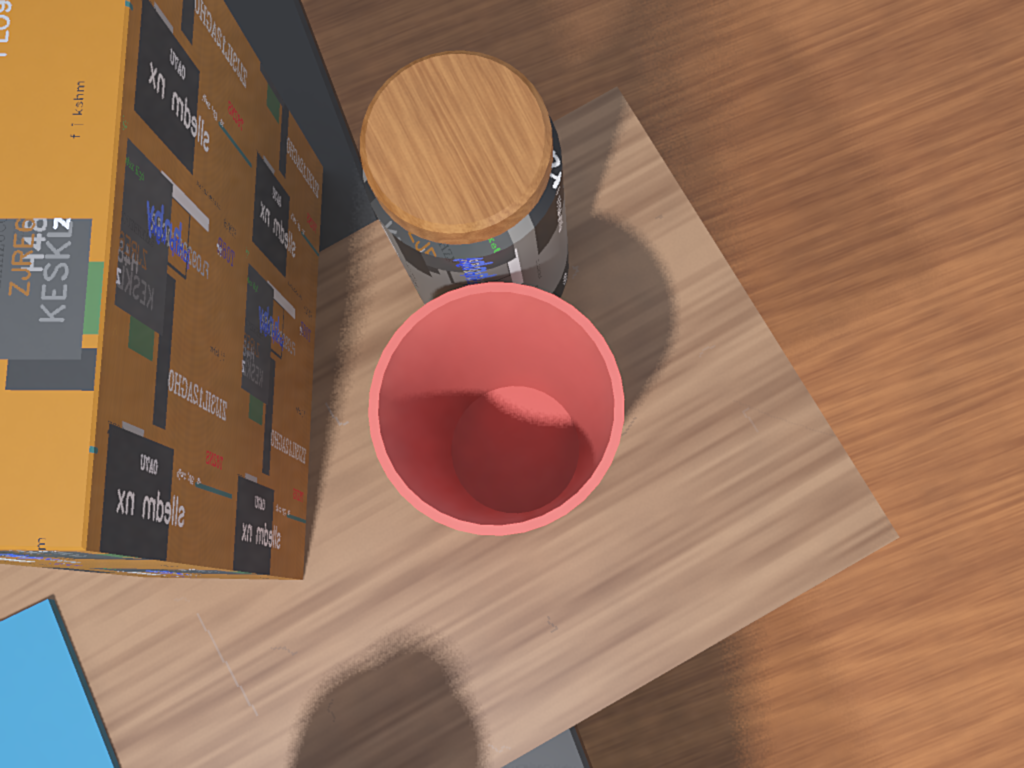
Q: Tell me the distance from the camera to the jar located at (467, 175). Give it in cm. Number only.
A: 36.3
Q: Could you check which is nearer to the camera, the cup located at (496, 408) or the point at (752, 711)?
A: cup located at (496, 408)
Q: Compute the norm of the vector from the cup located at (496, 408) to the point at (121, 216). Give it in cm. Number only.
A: 21.5
